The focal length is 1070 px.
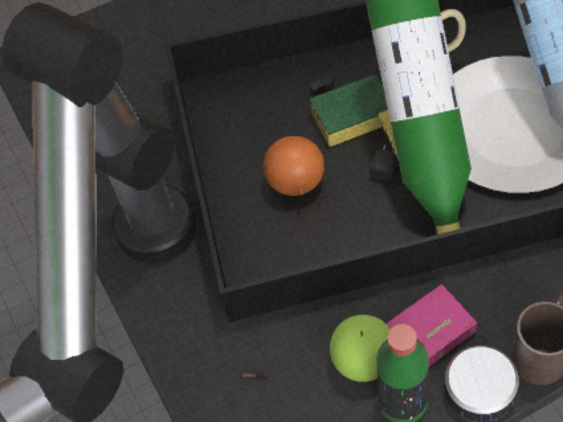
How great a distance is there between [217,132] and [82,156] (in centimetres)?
41.6

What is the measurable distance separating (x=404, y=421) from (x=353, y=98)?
458mm

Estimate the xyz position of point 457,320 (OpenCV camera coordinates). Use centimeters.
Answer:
(21.0, 13.2, 126.4)

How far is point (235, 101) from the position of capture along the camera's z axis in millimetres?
1508

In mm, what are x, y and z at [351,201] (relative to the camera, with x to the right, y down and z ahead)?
(92, -12, 1398)

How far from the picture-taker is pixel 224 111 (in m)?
1.499

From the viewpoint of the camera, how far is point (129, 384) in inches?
87.66

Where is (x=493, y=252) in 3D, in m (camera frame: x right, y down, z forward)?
(0.267, 0.052, 1.332)

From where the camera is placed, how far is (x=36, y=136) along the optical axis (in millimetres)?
1081

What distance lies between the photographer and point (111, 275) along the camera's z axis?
4.526 ft

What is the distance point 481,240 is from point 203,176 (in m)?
0.387

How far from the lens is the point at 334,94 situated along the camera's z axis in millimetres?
1455

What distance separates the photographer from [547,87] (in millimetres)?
1337

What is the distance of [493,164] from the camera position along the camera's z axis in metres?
1.400

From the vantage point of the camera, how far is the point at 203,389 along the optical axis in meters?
1.282
